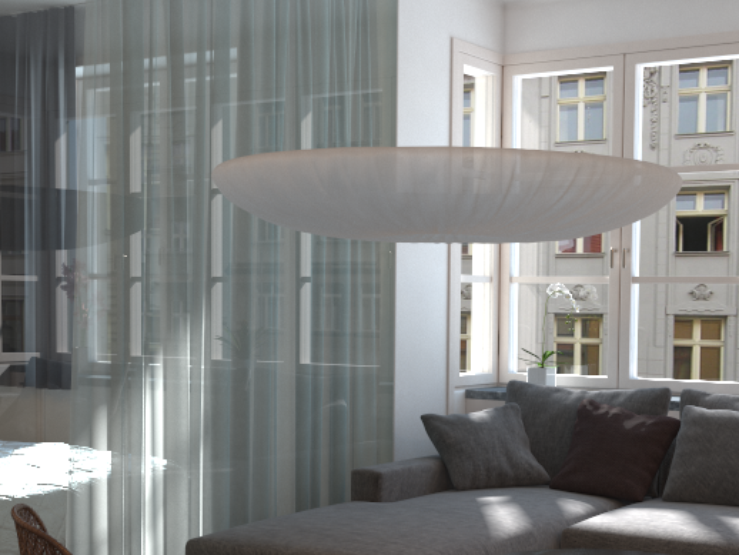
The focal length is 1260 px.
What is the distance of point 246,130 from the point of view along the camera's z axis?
5.01m

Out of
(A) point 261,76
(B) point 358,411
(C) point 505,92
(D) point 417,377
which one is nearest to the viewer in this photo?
(A) point 261,76

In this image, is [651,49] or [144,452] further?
[651,49]

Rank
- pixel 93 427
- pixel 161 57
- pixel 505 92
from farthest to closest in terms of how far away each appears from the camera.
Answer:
pixel 505 92 → pixel 161 57 → pixel 93 427

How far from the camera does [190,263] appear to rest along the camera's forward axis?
476cm

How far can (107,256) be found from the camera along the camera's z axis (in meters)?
4.43

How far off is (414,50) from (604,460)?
82.8 inches

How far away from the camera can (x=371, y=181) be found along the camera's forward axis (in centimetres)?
339

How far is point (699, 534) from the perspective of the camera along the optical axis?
441cm

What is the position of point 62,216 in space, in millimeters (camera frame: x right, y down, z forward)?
(-1005, -196, 4277)

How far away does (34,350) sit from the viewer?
4.18 meters

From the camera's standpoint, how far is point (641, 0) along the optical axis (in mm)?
6176

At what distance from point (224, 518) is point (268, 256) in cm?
105

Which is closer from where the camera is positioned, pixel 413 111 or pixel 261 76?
pixel 261 76

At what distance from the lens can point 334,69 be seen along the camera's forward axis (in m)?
5.47

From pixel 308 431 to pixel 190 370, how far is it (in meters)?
0.76

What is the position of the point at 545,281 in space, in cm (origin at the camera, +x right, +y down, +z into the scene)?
(91, 2, 645)

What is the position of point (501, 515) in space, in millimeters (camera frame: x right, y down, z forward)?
(499, 903, 4712)

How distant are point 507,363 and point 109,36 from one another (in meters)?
2.92

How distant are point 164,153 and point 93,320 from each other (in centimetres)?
69

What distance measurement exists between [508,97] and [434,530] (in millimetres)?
2883

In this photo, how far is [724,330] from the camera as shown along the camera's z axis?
62203 mm

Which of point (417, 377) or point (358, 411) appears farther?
point (417, 377)
